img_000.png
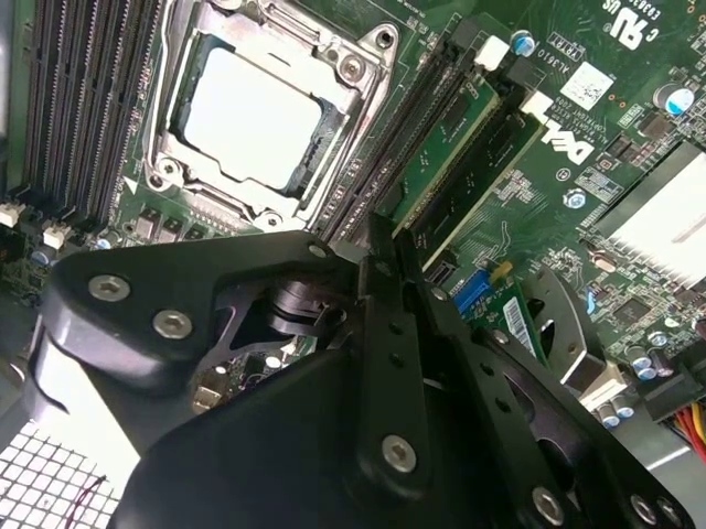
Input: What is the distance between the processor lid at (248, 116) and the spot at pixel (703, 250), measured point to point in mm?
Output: 173
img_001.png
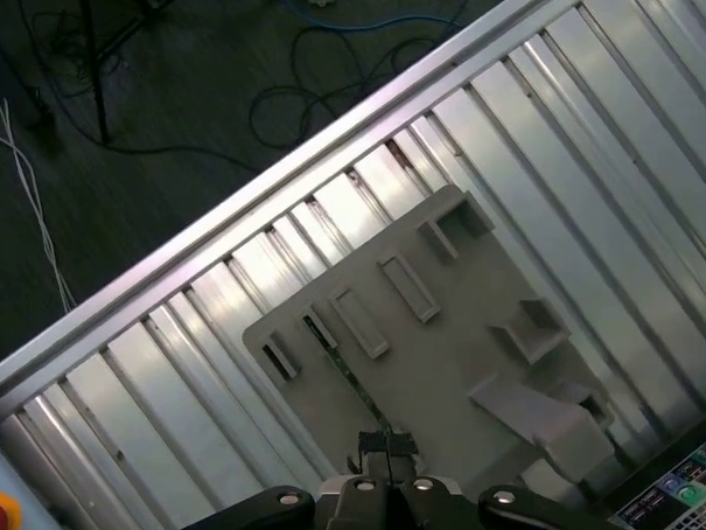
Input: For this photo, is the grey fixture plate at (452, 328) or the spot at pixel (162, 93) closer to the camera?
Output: grey fixture plate at (452, 328)
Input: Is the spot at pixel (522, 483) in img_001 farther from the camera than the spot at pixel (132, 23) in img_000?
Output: Yes
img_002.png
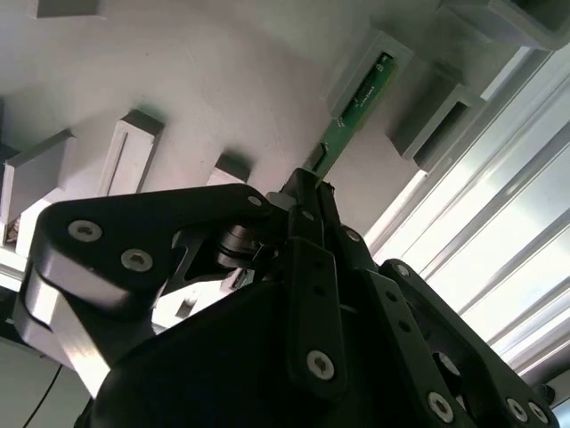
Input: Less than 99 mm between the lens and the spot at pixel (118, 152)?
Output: No
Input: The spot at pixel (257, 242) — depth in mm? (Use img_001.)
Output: 367
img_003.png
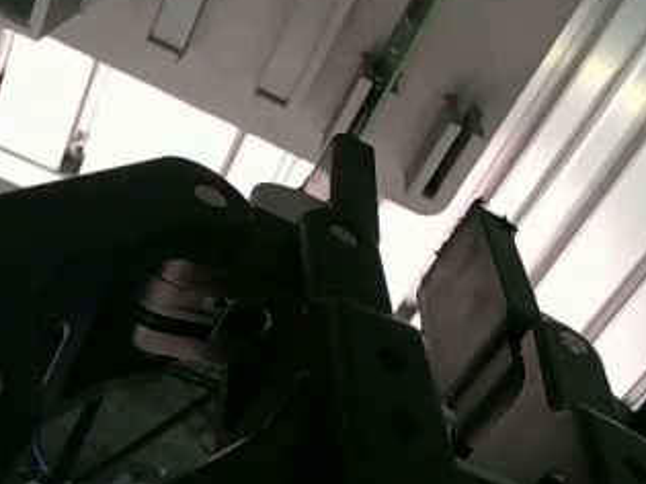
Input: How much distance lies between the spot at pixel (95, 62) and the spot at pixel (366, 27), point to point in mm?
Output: 108
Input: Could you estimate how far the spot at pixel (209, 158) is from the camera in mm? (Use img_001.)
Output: 1205
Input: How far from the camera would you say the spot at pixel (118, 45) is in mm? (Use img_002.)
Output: 151
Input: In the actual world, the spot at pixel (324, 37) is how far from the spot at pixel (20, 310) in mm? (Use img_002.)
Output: 140
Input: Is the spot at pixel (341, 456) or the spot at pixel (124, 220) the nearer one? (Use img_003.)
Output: spot at pixel (341, 456)
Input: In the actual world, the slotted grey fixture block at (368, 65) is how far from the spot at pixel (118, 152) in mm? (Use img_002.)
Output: 119
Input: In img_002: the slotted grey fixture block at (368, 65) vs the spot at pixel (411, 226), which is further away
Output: spot at pixel (411, 226)
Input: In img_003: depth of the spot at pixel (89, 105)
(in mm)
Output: 334
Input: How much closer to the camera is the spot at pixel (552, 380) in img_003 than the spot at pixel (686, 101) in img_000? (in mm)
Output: 25
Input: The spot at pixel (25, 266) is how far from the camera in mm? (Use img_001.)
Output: 1182
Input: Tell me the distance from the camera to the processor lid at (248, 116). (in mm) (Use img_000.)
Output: 158
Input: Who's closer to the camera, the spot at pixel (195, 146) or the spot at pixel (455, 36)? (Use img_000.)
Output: spot at pixel (455, 36)
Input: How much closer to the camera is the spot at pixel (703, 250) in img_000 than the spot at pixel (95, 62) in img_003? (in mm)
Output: 165
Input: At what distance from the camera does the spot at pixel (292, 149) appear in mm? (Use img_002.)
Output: 172
